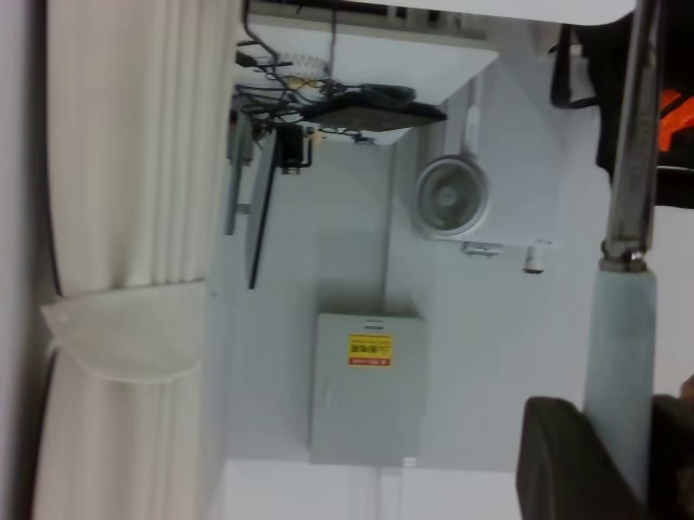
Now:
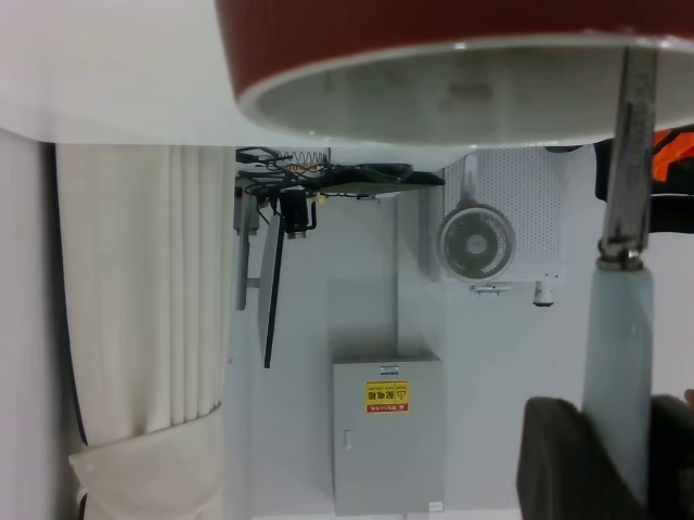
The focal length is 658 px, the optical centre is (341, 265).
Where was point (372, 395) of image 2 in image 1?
[355, 348]
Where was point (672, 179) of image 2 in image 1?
[675, 151]
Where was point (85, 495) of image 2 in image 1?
[55, 349]
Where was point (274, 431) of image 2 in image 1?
[254, 378]
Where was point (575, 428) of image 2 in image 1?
on the gripper
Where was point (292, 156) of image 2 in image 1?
[292, 62]
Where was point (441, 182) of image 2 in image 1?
[443, 117]
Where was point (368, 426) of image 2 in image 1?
[348, 379]
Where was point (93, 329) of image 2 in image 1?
[76, 165]
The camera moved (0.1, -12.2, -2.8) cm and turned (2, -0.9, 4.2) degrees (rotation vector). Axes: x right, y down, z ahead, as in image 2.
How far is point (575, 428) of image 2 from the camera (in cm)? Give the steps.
In image 1: it moves with the camera, so can't triangulate
Estimated depth ≈ 10.9 cm
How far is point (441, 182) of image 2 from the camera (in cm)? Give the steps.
In image 1: (443, 117)
Lens distortion: small
With the camera's turn undone = (443, 117) rotated by (-2, 0.9, -4.2) degrees = (443, 133)
Disparity in y = 133 - 182 = -49 px
Pixels from centre = 133 - 265 = -132 px
Depth = (focal length * move down - pixels from centre * move ahead) / disparity = (658 * (-12.2) - (-132) * (-2.8)) / (-49) = (-8027.6 - 369.6) / (-49) = -8397.2 / (-49) = 171.4 cm
